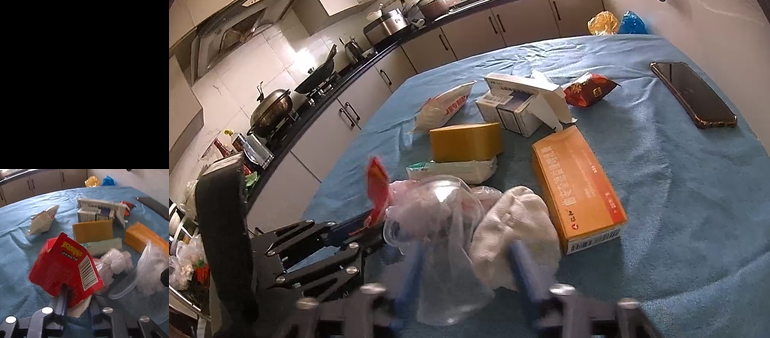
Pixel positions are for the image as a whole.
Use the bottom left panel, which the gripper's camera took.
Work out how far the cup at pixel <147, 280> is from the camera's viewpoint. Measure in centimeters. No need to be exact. I'd say 14 cm.
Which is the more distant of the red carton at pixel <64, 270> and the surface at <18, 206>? Probably the surface at <18, 206>.
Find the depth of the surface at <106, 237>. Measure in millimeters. That's 187 mm.
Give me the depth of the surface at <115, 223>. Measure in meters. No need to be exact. About 0.28 m from the camera.
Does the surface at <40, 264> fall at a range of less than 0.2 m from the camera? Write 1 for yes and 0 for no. 1
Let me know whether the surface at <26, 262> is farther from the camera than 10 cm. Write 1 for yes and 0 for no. 1
